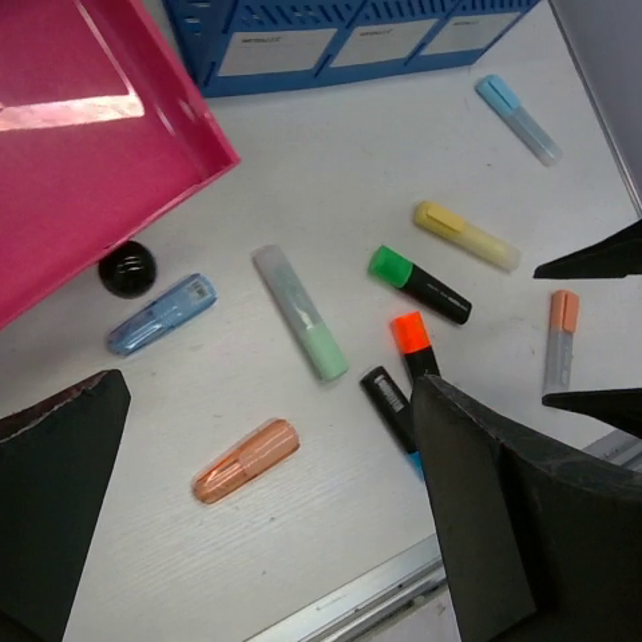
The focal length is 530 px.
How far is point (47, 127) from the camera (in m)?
0.269
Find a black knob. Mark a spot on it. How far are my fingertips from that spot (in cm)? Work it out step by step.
Where the fingertips would meet: pixel (266, 385), depth ≈ 14.9 cm
Black knob: pixel (127, 270), depth ≈ 26.9 cm
Ahead = object depth − fingertip depth = 26.9 − 14.9 = 12.0 cm
Right of the fingertips ≈ -7.6 cm
Down from the fingertips ≈ -4.5 cm
Total distance = √(ahead² + right² + down²) = √(12.0² + (-7.6)² + (-4.5)²) = 14.9 cm
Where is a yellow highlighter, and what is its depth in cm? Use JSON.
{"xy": [434, 217], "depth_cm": 48.0}
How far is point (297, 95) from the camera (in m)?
0.473
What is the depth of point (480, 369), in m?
0.485
